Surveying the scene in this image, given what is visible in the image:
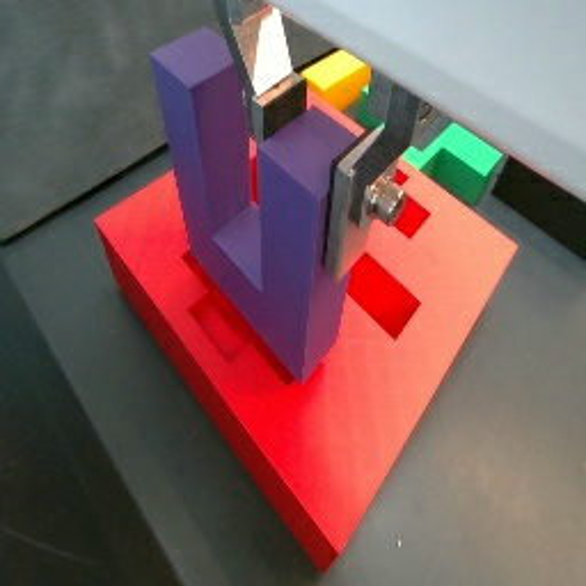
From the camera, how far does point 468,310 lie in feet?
0.80

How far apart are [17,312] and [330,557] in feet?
0.81

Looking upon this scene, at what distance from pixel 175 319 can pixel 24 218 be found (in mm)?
195

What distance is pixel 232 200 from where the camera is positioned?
205 mm

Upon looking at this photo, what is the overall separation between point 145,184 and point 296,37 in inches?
10.51

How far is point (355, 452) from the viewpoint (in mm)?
192

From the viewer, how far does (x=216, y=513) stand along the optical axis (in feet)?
0.72

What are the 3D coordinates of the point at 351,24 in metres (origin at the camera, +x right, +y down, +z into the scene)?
(0.014, -0.042, 0.074)

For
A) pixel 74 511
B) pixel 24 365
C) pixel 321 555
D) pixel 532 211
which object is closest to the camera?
pixel 74 511

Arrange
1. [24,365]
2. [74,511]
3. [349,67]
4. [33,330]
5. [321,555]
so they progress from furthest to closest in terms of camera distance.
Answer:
[349,67], [33,330], [24,365], [321,555], [74,511]

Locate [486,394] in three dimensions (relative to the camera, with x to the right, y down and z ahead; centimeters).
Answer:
(15.5, 5.8, 27.6)

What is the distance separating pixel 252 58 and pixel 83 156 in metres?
0.28

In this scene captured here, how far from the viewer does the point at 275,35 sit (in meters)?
0.13

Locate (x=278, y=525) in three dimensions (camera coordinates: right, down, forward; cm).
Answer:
(-0.5, 10.7, 22.1)

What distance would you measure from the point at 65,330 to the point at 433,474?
0.926 ft

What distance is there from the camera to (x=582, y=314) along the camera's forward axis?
1.058 ft

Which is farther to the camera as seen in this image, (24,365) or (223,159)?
(24,365)

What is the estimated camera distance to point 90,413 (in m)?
0.24

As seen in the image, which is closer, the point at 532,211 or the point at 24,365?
the point at 24,365

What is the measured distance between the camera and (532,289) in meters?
0.33

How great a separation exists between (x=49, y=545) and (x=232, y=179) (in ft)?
0.49

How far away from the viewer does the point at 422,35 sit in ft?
0.21

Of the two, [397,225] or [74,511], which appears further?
[397,225]
